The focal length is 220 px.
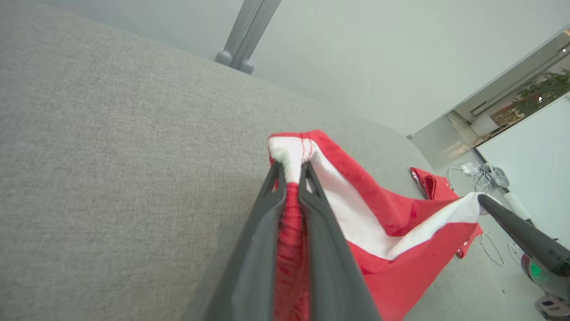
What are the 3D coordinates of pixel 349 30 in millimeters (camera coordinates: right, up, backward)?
(182, 346, -604)

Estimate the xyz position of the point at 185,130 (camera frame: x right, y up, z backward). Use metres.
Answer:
(-0.095, 0.021, -0.207)

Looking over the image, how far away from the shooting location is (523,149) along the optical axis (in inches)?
103.97

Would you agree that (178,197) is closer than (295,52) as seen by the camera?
Yes

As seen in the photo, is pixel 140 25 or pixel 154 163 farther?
pixel 140 25

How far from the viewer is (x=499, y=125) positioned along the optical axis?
3634mm

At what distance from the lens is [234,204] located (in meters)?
0.19

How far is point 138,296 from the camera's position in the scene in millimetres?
124

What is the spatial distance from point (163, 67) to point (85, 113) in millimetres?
104

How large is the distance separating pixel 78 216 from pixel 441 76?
3.466 feet

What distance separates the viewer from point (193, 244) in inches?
6.11

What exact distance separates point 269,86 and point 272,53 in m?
0.31

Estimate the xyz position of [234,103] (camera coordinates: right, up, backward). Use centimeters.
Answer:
(-6.3, 6.2, -27.2)

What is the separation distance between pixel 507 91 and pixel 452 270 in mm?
4961

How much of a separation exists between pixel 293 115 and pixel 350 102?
580mm

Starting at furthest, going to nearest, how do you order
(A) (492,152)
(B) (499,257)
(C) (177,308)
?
(A) (492,152)
(B) (499,257)
(C) (177,308)

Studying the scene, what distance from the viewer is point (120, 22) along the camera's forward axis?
0.47 meters

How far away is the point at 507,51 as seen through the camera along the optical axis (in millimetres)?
766

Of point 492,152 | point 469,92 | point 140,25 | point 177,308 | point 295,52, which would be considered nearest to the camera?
point 177,308

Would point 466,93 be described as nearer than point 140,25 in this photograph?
No

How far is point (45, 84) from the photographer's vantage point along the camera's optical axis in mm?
161

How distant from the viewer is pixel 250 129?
25.8cm

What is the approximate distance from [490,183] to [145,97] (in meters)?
3.45
